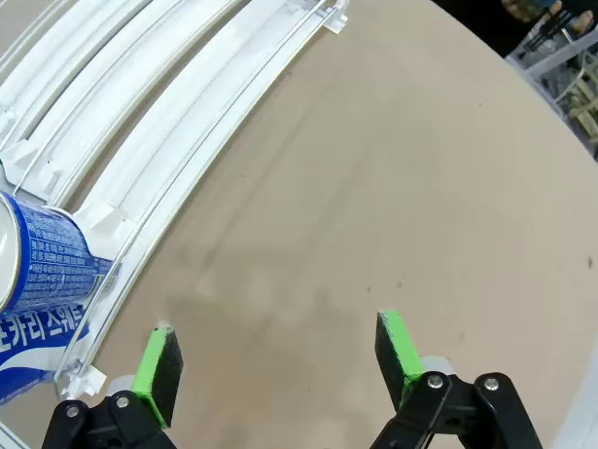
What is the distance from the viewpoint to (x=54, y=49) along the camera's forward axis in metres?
0.234

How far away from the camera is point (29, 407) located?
0.642ft

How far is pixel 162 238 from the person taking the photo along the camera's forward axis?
0.240 m

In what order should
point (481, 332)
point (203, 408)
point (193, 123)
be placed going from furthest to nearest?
1. point (481, 332)
2. point (193, 123)
3. point (203, 408)

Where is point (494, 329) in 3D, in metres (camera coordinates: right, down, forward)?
(0.182, 0.097, 0.286)

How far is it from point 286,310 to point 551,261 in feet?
0.952

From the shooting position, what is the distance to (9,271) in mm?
93

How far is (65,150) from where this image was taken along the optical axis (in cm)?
22.6

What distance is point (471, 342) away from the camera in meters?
0.279

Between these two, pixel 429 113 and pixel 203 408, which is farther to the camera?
pixel 429 113

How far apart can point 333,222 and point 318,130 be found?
0.246 feet

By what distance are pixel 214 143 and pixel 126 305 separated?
0.437 feet

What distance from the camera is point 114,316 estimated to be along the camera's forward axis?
224 millimetres

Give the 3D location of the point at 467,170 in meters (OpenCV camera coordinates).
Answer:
(0.156, -0.050, 0.303)

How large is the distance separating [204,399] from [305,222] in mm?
151

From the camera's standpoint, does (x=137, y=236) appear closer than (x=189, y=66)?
Yes

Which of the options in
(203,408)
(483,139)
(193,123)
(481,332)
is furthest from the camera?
(483,139)

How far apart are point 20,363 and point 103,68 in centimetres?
23.0

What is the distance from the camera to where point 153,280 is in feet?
0.771

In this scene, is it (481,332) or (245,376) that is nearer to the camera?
(245,376)

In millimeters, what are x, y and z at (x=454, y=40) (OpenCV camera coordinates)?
(170, -203, 329)

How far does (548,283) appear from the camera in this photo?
0.309 m

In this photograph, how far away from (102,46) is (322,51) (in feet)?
0.636
